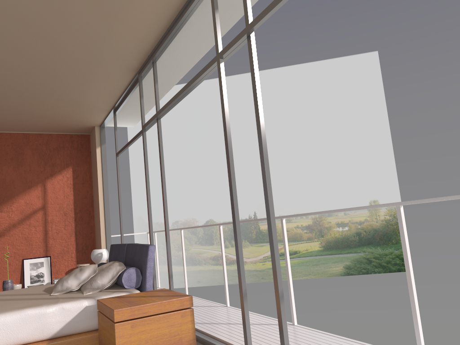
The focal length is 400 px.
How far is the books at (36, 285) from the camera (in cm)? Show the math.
Edges: (27, 287), (43, 284)
True size ≈ 28.2 cm
Size in pixels = √((43 − 27)² + (287 − 284)²) = 16 px
Distance from the camera = focal length × true size / size in pixels = 400 × 28.2 / 16 = 705.0 cm
